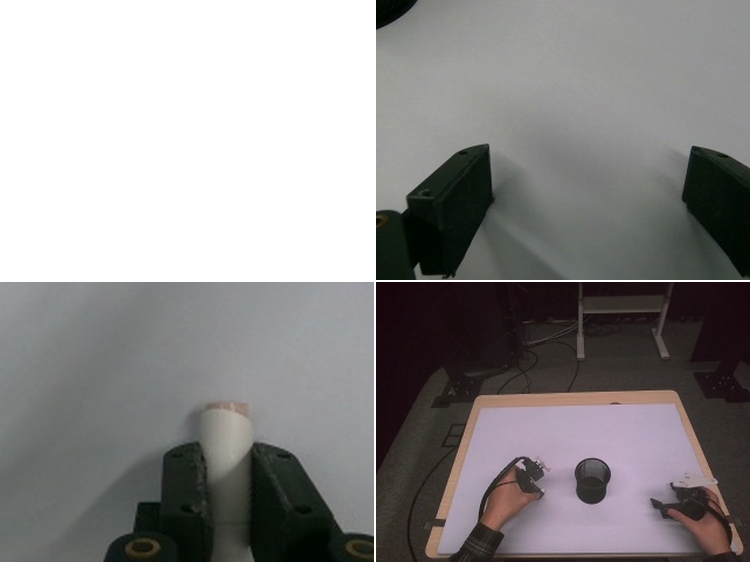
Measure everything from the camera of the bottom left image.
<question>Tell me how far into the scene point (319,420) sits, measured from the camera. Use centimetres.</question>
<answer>I'd say 11.5 cm.</answer>
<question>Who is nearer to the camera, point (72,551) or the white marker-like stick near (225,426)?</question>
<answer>Pretty sure it's the white marker-like stick near (225,426).</answer>
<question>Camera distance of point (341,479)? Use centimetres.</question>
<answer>Roughly 11.4 cm from the viewpoint.</answer>
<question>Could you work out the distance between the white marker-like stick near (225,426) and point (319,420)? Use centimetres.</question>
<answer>3.5 cm</answer>
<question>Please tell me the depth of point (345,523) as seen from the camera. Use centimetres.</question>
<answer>Its depth is about 11.3 cm.</answer>
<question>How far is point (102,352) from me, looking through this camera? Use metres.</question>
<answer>Close to 0.115 m.</answer>
